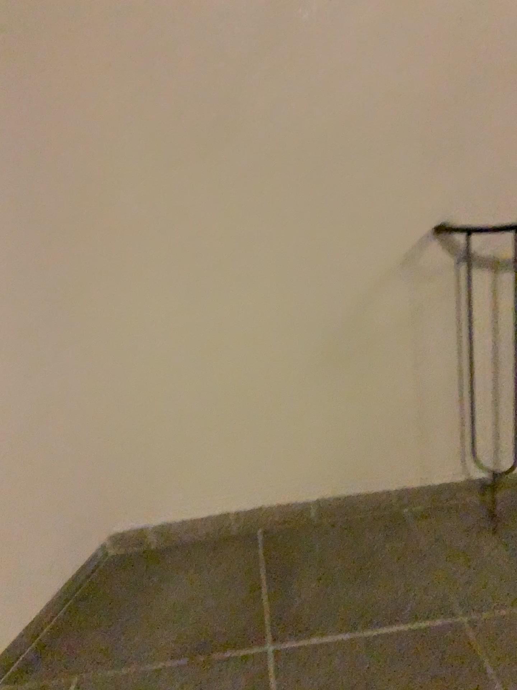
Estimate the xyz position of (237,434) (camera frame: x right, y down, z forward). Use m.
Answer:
(-0.07, 0.35, 2.09)

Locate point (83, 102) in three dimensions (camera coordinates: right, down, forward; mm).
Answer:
(-527, -712, 1739)

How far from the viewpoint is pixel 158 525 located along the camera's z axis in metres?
2.16

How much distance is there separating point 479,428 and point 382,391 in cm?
40

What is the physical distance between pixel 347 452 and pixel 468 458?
18.2 inches

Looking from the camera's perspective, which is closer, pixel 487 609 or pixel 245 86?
pixel 487 609

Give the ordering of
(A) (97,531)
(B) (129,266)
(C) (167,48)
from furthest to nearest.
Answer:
(A) (97,531) → (B) (129,266) → (C) (167,48)

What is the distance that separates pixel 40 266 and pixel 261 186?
29.4 inches

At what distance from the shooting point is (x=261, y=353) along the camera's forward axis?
2.00 meters

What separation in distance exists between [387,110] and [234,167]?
0.51m

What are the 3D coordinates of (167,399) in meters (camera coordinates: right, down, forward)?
(-0.32, 0.22, 2.03)

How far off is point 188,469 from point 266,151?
1153mm

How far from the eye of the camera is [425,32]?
1.72m

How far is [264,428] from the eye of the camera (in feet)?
6.84

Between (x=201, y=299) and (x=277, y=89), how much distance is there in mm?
701

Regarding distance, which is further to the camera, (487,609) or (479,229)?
(479,229)

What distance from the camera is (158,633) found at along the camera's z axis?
1.69 metres

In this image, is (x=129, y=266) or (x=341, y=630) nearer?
(x=341, y=630)

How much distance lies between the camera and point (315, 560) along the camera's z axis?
75.0 inches

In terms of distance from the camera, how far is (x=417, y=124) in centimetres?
180

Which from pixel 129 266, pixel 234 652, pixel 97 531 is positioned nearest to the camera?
pixel 234 652

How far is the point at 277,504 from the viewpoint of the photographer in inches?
85.5

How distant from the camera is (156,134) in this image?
177cm
